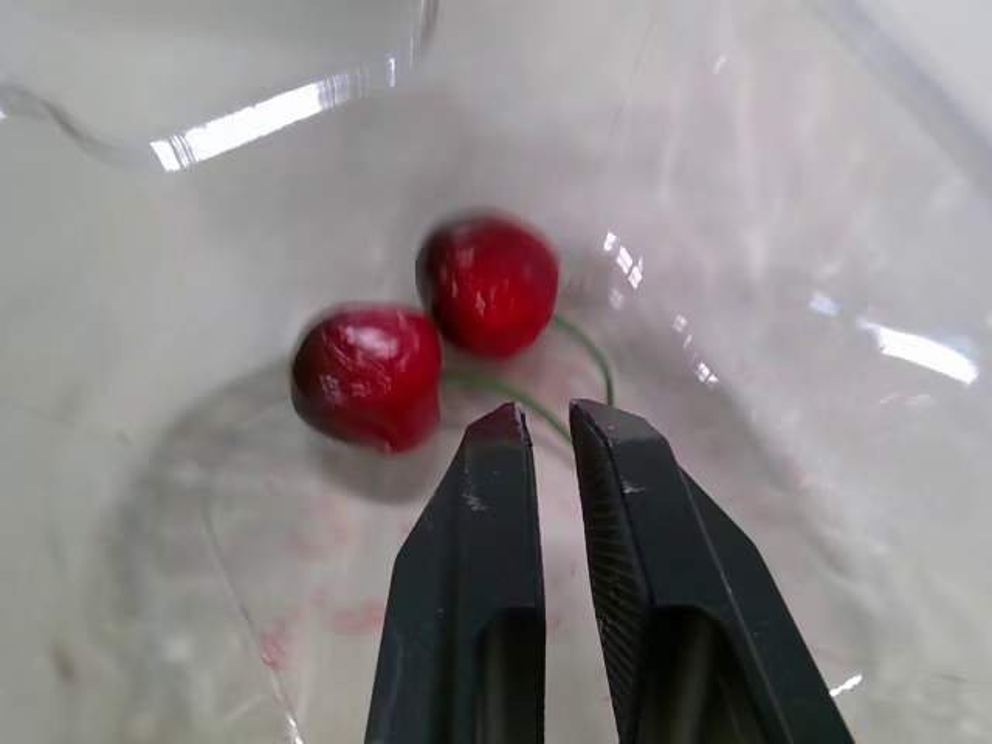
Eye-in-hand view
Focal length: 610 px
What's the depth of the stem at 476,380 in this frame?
14.5 cm.
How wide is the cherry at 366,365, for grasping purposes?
2.9 cm.
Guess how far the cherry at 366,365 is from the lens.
11.8 cm.
